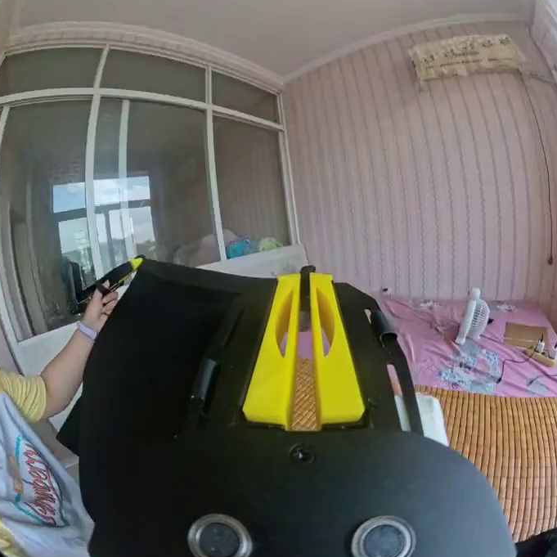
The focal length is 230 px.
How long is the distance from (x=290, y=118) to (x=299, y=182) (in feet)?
2.58

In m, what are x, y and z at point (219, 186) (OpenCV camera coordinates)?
(-0.529, -0.798, 1.905)

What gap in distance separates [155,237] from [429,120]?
2370 millimetres

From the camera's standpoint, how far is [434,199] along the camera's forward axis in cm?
154.7

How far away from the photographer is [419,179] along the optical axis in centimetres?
158.6

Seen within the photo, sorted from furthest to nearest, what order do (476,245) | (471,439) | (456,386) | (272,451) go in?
(476,245) → (456,386) → (471,439) → (272,451)

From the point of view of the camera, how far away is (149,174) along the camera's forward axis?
1460 millimetres

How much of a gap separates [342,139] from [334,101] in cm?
43.9

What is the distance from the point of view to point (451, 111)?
3.970 feet

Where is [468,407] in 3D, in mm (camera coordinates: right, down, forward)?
(731, 519, 622)

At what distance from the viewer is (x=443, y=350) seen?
3.340 ft

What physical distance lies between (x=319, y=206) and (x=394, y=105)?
4.069 ft

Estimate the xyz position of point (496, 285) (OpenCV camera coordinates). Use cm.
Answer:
(176.7, 6.9, 133.7)

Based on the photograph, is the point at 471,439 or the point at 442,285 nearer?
the point at 471,439

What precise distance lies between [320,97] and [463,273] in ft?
7.26

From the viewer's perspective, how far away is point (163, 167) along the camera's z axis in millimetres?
1529

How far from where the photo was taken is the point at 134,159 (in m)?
1.36

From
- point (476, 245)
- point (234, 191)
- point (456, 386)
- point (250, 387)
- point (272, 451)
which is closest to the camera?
point (272, 451)

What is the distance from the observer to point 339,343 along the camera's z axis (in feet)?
0.25

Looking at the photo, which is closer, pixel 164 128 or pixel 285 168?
pixel 164 128

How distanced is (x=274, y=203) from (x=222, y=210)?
2.144 ft

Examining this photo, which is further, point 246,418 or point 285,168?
point 285,168

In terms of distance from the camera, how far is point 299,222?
8.156 ft
